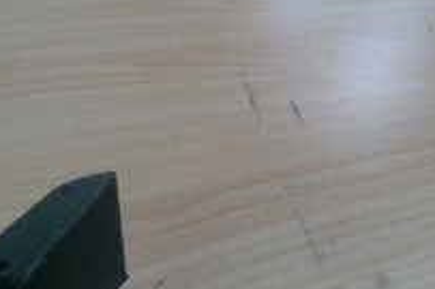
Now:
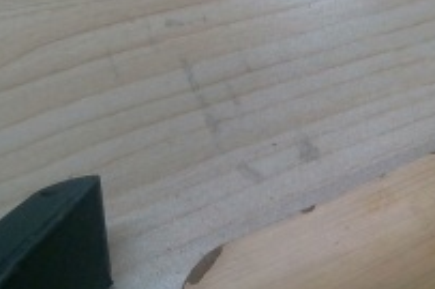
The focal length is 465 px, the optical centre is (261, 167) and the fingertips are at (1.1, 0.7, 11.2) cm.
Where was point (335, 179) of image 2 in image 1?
out of view
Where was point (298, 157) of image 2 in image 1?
[375, 285]
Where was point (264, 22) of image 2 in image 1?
[350, 188]
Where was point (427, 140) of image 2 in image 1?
out of view
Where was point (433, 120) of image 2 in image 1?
out of view
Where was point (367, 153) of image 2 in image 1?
[422, 285]
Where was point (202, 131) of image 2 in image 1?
[311, 263]
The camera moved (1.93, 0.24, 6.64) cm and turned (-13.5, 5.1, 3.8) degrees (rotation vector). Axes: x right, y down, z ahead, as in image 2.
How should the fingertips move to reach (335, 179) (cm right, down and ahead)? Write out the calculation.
Match in image 1: out of view, so can't triangulate
Estimated depth ≈ 11.6 cm
Right of the camera = (x - centre x) · depth / focal length = (335 - 261) · 11.6 / 465 = 1.8 cm
Down from the camera = (y - centre y) · depth / focal length = (179 - 167) · 11.6 / 465 = 0.3 cm
From the fingertips = (right, down, depth) - fingertips = (1.8, 0.3, 11.6) - (1.1, 0.7, 11.2) = (0.7, -0.4, 0.4) cm
Would the fingertips close on that exact spot? yes
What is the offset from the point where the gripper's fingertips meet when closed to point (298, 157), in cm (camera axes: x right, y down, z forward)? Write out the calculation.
Match in image 1: (375, 285)
Lens distortion: small
Without the rotation = (375, 285) rotated by (13.5, -5.1, -3.8) degrees = (333, 166)
Parallax in x = 333 - 298 = 35 px
Pixels from centre = 333 - 261 = 72 px
Depth = (focal length · move right - pixels from centre · move ahead) / parallax = (465 · 1.93 - 72 · 6.64) / 35 = (897.45 - 478.08) / 35 = 419.37 / 35 = 12.0 cm
Right of the camera = (x - centre x) · depth / focal length = (298 - 261) · 12.0 / 465 = 1.0 cm
Down from the camera = (y - centre y) · depth / focal length = (157 - 167) · 12.0 / 465 = -0.3 cm
From the fingertips = (right, down, depth) - fingertips = (1.0, -0.3, 12.0) - (1.1, 0.7, 11.2) = (-0.1, -1.0, 0.8) cm
Would the fingertips close on that exact spot? maybe
